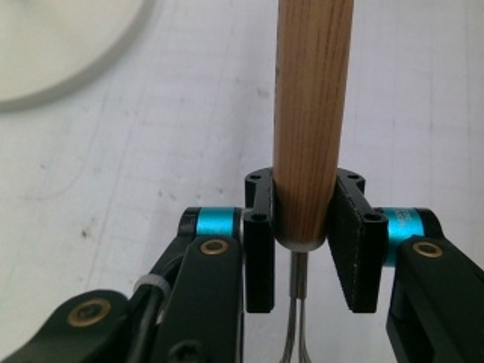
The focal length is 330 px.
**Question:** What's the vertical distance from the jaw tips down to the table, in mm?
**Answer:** 83 millimetres

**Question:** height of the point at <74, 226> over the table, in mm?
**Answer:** 0 millimetres

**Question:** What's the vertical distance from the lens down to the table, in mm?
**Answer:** 193 millimetres

